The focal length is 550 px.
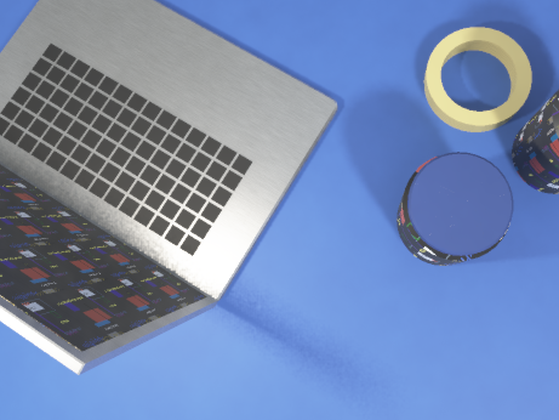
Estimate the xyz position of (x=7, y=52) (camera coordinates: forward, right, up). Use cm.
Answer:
(62.5, -29.3, 17.2)

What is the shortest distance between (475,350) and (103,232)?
379 millimetres

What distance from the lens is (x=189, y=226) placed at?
1.845 feet

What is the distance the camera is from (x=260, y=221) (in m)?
0.552

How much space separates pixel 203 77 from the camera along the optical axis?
58.4 cm

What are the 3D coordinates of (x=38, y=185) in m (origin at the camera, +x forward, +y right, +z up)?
(0.596, -0.246, 0.027)

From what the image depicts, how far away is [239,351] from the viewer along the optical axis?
1.803ft

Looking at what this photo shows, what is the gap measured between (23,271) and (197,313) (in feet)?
0.498

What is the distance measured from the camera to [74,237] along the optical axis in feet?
1.683

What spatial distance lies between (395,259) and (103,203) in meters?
0.302

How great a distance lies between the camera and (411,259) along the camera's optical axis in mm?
534

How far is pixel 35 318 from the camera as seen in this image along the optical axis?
0.358 metres

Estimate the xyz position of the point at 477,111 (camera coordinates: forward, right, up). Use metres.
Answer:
(0.543, 0.206, 0.102)

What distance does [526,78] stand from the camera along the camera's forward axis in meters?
0.516

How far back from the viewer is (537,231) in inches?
20.36
